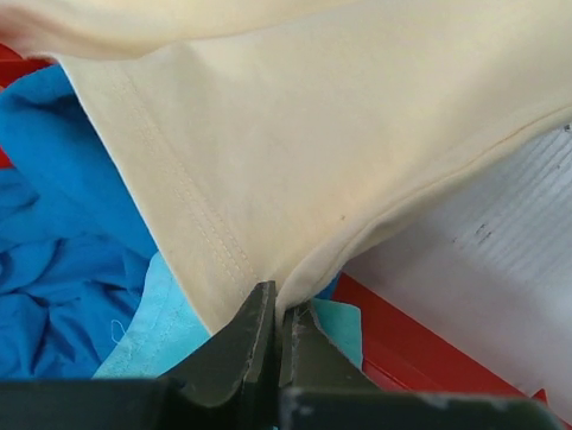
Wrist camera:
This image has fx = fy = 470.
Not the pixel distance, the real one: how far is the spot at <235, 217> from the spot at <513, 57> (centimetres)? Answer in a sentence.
Measured point to point, the spot at <235, 217> and the spot at <513, 57> are 11.2 cm apart.
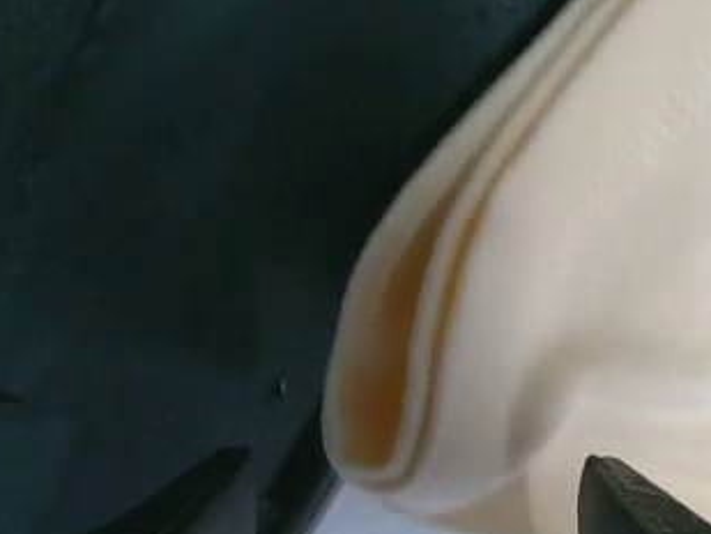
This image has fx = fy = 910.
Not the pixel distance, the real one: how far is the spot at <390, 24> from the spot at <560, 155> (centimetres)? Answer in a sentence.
Measured point to point, the spot at <390, 24> and the spot at <560, 155> are 3.4 cm apart.
